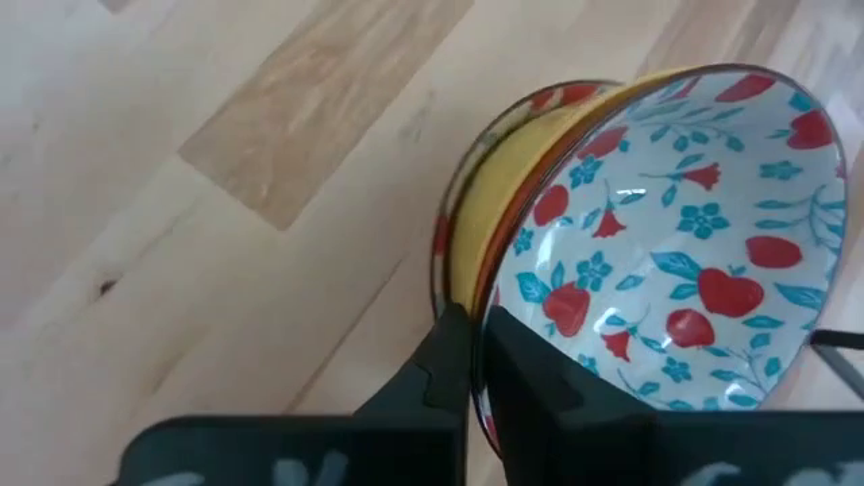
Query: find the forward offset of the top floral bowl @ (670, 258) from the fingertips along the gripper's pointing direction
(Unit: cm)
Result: approximately 4.2 centimeters
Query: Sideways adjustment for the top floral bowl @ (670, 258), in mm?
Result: 69 millimeters right
